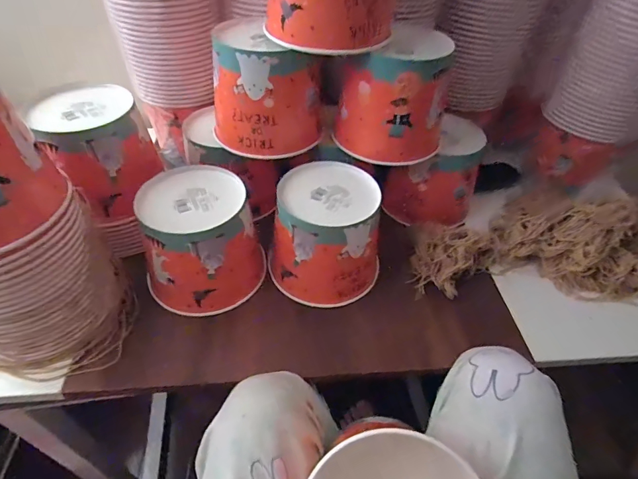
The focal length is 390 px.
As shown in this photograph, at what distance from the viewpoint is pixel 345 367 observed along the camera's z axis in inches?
19.55

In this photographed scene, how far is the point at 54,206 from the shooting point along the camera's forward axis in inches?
16.06

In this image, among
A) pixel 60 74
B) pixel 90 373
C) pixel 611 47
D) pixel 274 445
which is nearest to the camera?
pixel 274 445

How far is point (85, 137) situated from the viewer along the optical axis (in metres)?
0.470

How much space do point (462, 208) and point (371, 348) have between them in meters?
0.300

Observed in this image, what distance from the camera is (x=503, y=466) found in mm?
357

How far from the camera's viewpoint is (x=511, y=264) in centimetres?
61.8

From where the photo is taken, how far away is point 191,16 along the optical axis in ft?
1.860

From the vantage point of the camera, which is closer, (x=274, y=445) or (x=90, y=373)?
(x=274, y=445)

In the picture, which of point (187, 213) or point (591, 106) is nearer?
point (187, 213)

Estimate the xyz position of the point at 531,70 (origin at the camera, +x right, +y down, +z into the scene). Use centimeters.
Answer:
(39.0, -31.1, 71.6)

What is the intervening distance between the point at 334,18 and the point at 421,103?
146mm

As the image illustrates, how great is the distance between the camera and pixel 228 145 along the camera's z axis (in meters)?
0.550

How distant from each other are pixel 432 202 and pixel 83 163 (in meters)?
0.499

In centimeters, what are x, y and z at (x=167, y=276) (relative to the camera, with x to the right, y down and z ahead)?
(-18.7, 4.6, 48.1)

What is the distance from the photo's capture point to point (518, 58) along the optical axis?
73.0cm

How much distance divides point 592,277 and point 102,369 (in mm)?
682

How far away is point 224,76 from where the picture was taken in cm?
49.0

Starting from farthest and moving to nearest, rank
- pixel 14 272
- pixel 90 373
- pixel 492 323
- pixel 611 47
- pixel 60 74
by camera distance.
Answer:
1. pixel 60 74
2. pixel 611 47
3. pixel 492 323
4. pixel 90 373
5. pixel 14 272

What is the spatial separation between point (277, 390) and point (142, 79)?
52.1 centimetres

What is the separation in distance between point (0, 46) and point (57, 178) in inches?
26.60

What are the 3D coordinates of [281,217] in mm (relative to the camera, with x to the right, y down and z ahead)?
(-47, -28, 487)

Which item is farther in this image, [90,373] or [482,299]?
[482,299]
